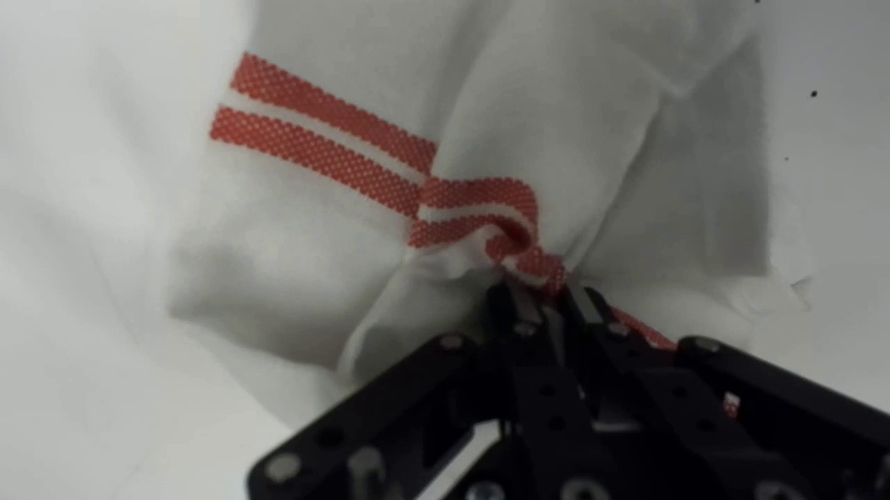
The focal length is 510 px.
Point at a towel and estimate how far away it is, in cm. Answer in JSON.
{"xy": [462, 143], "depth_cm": 14.3}
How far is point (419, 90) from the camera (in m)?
0.139
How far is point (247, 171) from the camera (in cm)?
14.2
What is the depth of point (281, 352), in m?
0.163
